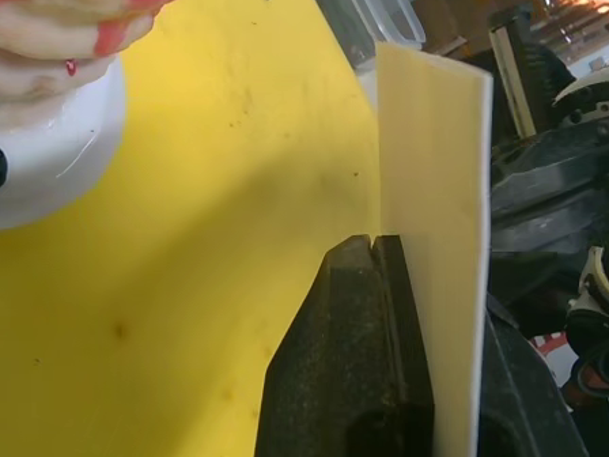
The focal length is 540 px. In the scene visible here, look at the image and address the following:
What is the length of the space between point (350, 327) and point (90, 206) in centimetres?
11.8

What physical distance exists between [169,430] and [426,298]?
0.365ft

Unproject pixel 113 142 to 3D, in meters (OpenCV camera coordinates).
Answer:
(-0.053, -0.024, 0.153)

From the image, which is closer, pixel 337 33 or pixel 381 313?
pixel 381 313

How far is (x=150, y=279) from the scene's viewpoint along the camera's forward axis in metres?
0.167

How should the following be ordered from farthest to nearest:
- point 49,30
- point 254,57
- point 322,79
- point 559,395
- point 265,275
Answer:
1. point 322,79
2. point 254,57
3. point 265,275
4. point 49,30
5. point 559,395

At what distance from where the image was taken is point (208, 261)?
192 mm

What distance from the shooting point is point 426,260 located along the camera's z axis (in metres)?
0.064

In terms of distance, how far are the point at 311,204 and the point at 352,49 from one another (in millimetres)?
237

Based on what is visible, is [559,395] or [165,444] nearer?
[559,395]

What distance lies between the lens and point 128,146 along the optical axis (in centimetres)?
18.1

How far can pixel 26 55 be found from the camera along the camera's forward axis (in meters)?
0.107

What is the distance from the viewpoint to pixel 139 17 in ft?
0.405

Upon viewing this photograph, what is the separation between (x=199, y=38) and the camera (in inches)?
9.84

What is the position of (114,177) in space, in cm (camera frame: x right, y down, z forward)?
(-5.9, -1.6, 17.2)

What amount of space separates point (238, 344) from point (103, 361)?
0.054 metres

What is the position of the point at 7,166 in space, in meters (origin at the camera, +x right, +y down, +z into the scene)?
(-0.068, -0.014, 0.126)

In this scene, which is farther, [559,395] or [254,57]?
[254,57]

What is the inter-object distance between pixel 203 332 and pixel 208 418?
27mm

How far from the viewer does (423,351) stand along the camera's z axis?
6.2cm

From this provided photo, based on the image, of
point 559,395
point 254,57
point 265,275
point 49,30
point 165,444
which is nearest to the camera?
point 559,395

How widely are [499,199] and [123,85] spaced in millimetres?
115

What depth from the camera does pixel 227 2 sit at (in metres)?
0.292
